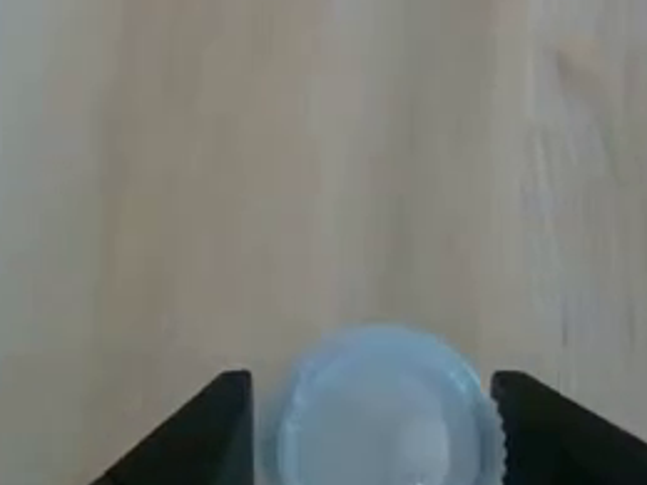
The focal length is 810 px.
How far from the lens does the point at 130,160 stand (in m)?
0.18

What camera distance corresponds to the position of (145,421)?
0.16m

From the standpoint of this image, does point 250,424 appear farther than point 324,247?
No

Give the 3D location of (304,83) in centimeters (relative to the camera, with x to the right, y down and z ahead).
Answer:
(-0.4, -3.5, 18.2)

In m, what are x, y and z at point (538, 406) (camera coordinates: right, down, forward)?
(0.025, 0.019, 0.093)

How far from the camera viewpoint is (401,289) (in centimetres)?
17.0

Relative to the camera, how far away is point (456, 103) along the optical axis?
18.1 cm

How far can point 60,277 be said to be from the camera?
17.0cm

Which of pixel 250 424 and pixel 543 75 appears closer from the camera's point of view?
pixel 250 424

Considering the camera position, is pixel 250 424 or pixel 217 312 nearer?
pixel 250 424

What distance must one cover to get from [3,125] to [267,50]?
6.0 centimetres

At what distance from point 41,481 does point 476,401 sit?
3.83 inches

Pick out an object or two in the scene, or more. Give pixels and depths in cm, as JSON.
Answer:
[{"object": "white medicine bottle", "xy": [381, 453], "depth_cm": 10.1}]

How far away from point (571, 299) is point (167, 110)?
96 millimetres

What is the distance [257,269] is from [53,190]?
0.05 metres

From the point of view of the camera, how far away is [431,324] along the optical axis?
168 millimetres

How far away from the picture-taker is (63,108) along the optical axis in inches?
7.07

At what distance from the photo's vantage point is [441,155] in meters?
0.18
